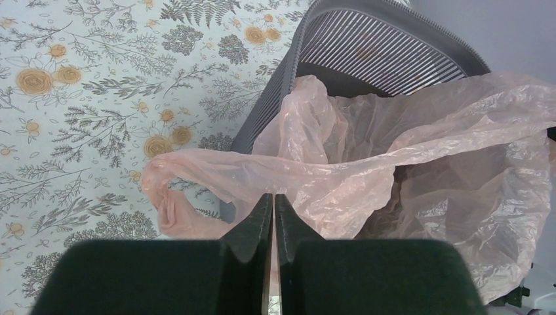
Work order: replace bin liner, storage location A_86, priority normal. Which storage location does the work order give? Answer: The work order gives storage location A_86.
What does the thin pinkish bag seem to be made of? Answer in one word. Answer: Plastic
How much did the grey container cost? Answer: The photo can't show what it cost, so I can't tell.
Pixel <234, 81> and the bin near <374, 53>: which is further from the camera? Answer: Pixel <234, 81>, it's more distant.
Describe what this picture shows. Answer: A grey bin with a thin pinkish plastic bag in and over it stands beside a surface with a floral pattern, with the dark gripper's fingers at the bottom of the view.
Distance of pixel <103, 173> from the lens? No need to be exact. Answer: Looks like 0.39 meters.
